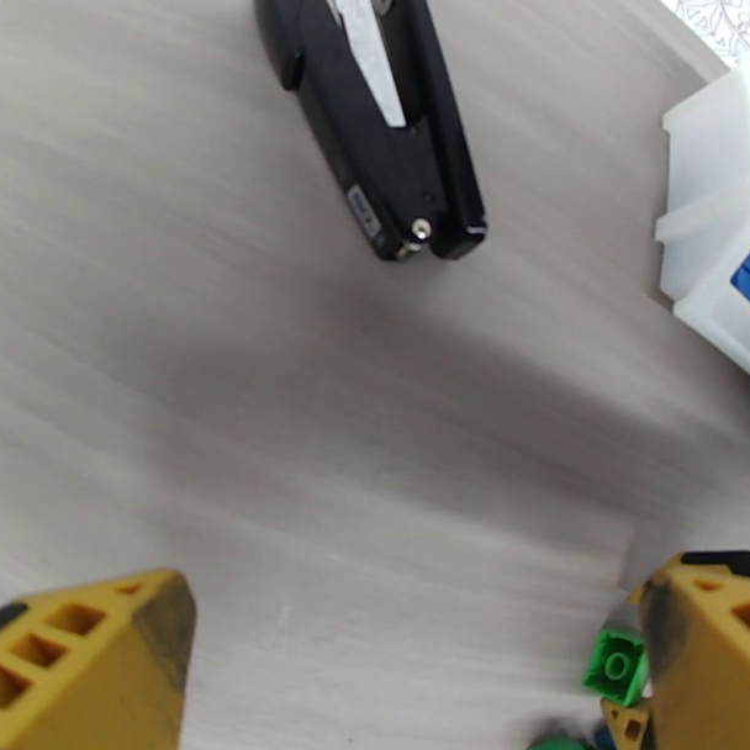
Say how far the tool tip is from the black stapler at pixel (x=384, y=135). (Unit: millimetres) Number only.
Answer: 148
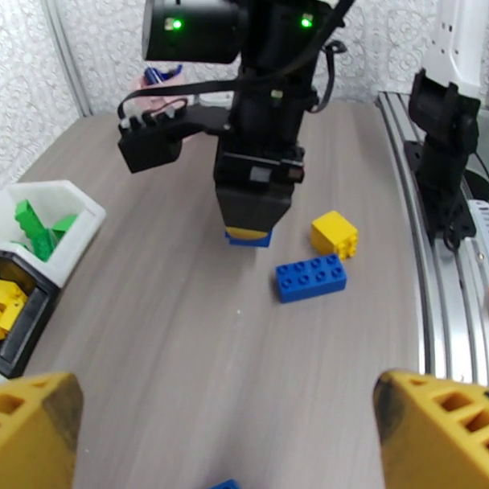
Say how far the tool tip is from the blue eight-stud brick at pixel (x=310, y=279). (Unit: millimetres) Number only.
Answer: 220
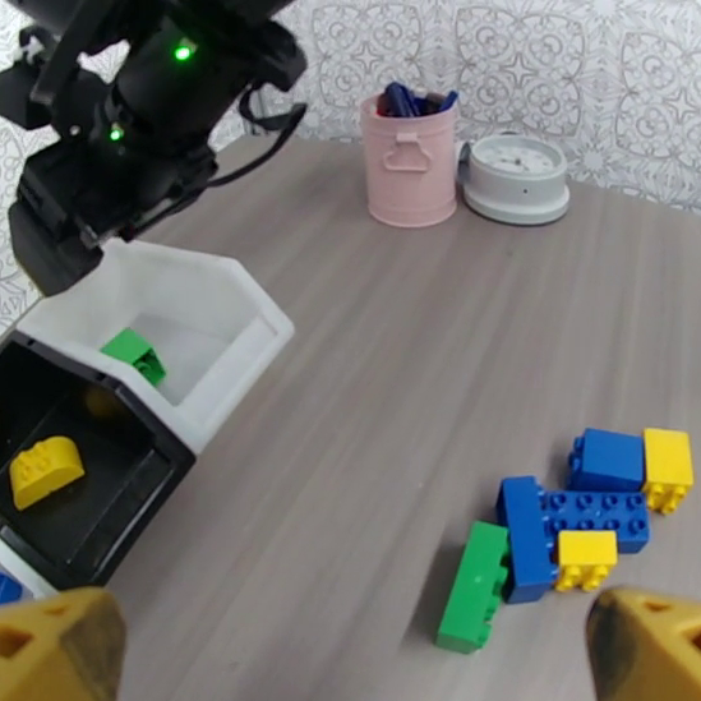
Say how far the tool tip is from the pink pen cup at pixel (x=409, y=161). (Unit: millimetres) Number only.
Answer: 434
